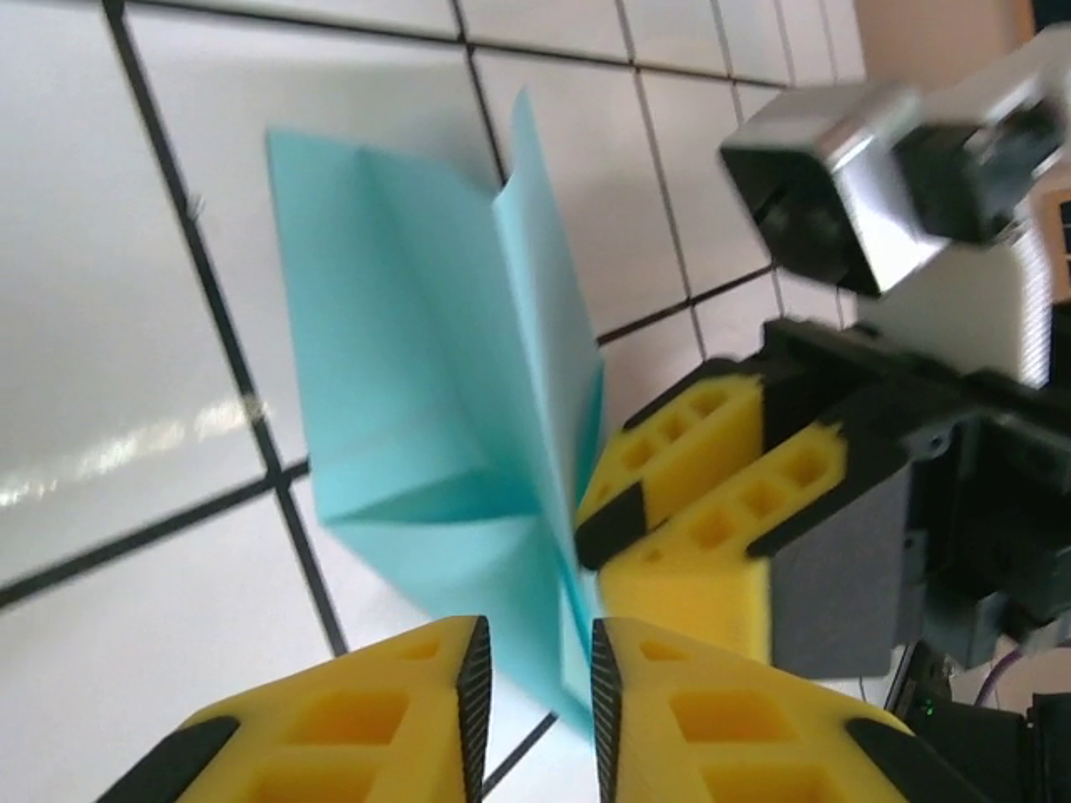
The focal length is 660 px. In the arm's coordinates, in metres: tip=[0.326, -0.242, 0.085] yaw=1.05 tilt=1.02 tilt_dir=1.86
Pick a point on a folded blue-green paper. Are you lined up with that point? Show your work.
Folded blue-green paper: at (419, 335)
Spot straight below the gripper: (286, 610)
Offset right in the picture ≈ 0.030 m
Offset up in the picture ≈ 0.068 m
Picture right, in the arm's axes = (cos(yaw), sin(yaw)) = (cos(1.05), sin(1.05)) = (0.498, 0.867)
Picture up, in the arm's axes = (-sin(yaw), cos(yaw)) = (-0.867, 0.498)
Move = offset right × picture right + offset up × picture up = 0.030 × (0.498, 0.867) + 0.068 × (-0.867, 0.498) = (-0.044, 0.060) m
Goal = tip + move = (0.326, -0.242) + (-0.044, 0.060) = (0.282, -0.182) m
Distance to move = √((-0.044)² + 0.060²) = 0.074 m
Lined up (within 0.02 m)? 0.074 ≥ 0.02, so no
